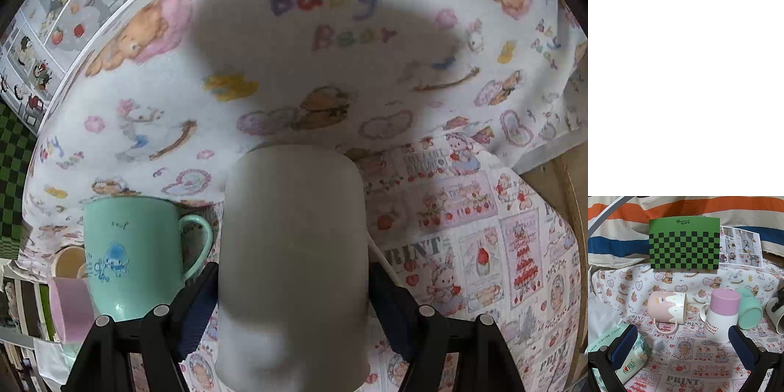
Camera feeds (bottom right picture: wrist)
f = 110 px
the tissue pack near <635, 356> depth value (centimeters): 14
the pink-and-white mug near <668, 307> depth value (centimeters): 25
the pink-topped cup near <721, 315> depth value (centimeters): 20
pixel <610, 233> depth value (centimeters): 26
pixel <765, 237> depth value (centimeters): 32
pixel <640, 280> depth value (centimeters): 30
